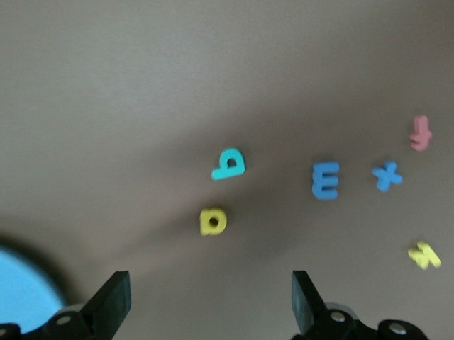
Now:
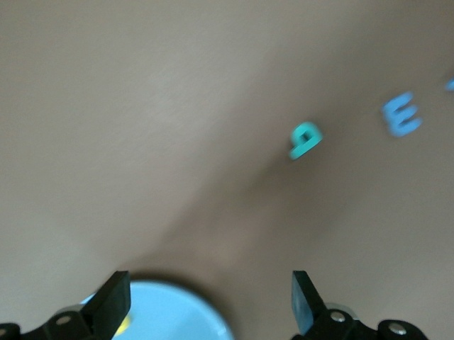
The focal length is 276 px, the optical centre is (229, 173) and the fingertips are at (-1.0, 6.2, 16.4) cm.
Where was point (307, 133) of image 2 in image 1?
[233, 160]
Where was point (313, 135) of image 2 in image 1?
[238, 165]
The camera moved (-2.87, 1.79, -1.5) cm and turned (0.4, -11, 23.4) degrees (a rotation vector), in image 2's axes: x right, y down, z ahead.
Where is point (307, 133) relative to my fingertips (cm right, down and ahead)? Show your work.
Match in image 1: (233, 160)
Lens distortion: small
With the camera's turn undone = (233, 160) rotated by (-0.4, 11, -23.4) degrees = (280, 150)
Disparity in x = 280 - 307 = -27 px
Pixels from centre = 280 - 229 = 51 px
Depth = (focal length × move right - pixels from centre × move ahead) / disparity = (276 × (-2.87) - 51 × (-1.5)) / (-27) = (-792.12 - (-76.5)) / (-27) = -715.62 / (-27) = 26.5 cm
Right of the camera = (x - centre x) × depth / focal length = (307 - 229) × 26.5 / 276 = 7.5 cm
Down from the camera = (y - centre y) × depth / focal length = (133 - 173) × 26.5 / 276 = -3.8 cm
Offset = (right, down, depth) - fingertips = (7.5, -3.8, 26.5) - (-1.0, 6.2, 16.4) = (8.5, -10.0, 10.1) cm
If I closed now, would that point be between the fingertips? no
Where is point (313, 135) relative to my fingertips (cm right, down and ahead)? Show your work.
Match in image 1: (238, 165)
Lens distortion: small
With the camera's turn undone = (238, 165) rotated by (-0.4, 11, -23.4) degrees = (287, 153)
Disparity in x = 287 - 313 = -26 px
Pixels from centre = 287 - 229 = 58 px
Depth = (focal length × move right - pixels from centre × move ahead) / disparity = (276 × (-2.87) - 58 × (-1.5)) / (-26) = (-792.12 - (-87)) / (-26) = -705.12 / (-26) = 27.1 cm
Right of the camera ≈ 8.4 cm
Down from the camera ≈ -3.7 cm
Offset = (right, down, depth) - fingertips = (8.4, -3.7, 27.1) - (-1.0, 6.2, 16.4) = (9.4, -9.9, 10.7) cm
If I closed now, would that point be between the fingertips? no
